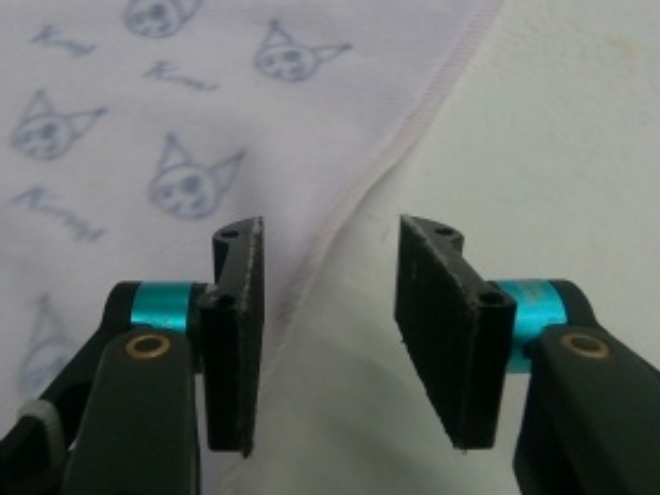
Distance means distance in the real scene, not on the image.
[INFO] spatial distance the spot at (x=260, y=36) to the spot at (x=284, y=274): 3.7 in
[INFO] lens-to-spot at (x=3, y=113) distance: 6.4 in
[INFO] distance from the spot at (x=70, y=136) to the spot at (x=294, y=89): 2.9 in
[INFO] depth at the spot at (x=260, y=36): 6.9 in
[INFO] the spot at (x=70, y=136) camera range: 6.2 in
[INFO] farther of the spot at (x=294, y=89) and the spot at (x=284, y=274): The spot at (x=294, y=89)
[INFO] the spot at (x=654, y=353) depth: 4.6 in
